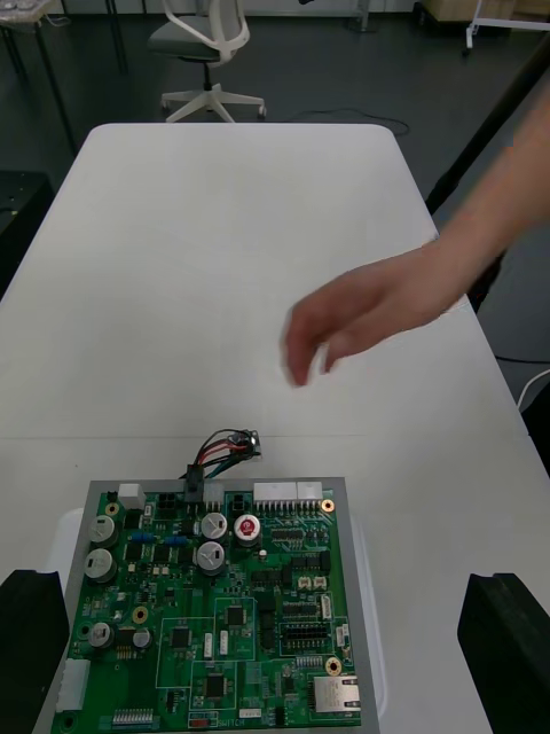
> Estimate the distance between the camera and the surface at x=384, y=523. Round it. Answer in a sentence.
I'd estimate 47 cm.
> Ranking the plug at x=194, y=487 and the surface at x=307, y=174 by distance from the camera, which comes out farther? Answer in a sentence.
The surface at x=307, y=174 is more distant.
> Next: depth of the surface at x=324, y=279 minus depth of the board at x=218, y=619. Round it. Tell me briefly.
by 44 cm
